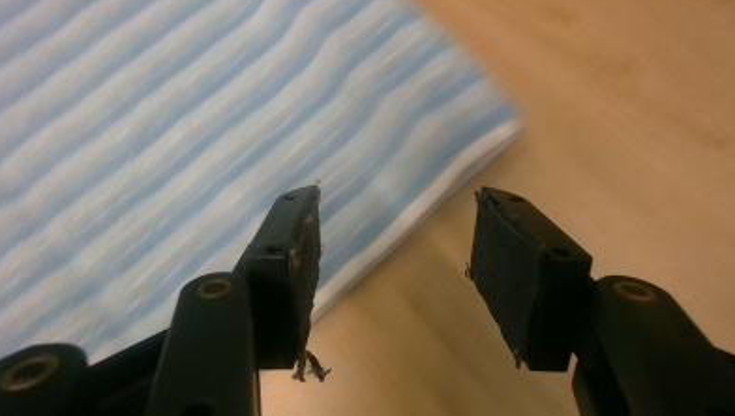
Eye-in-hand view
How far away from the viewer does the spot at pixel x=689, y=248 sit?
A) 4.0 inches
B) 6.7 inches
B
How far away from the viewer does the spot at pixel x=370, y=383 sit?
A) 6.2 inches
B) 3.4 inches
A
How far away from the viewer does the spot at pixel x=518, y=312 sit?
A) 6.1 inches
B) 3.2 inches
B
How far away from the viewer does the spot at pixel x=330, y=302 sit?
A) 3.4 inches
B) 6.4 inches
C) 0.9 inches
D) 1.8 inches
B
